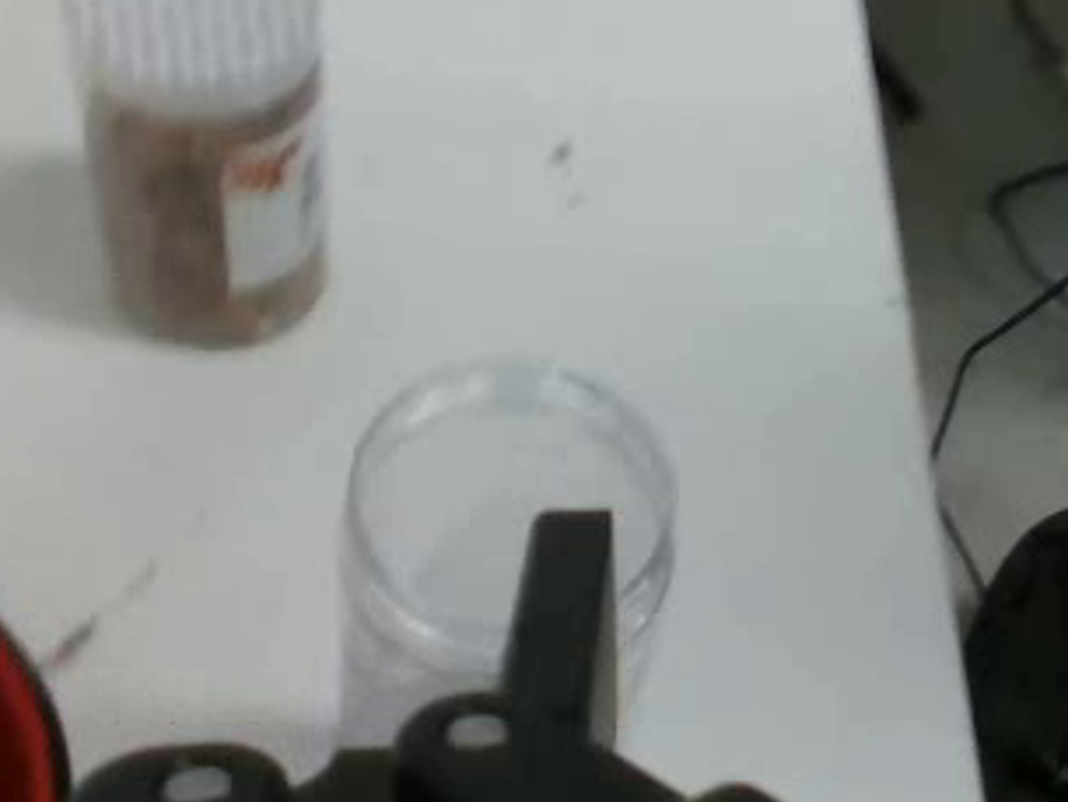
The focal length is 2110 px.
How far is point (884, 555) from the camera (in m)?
0.611
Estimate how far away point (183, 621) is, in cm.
56.8
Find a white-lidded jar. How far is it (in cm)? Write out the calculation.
Location: (194, 1)
Endpoints: (90, 144), (322, 107)
Apparent size = √((322 - 90)² + (144 - 107)²) = 235 px
True size ≈ 6.1 cm
Distance = focal length × true size / apparent size = 2110 × 6.1 / 235 = 54.8 cm
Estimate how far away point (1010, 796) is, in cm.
99.5
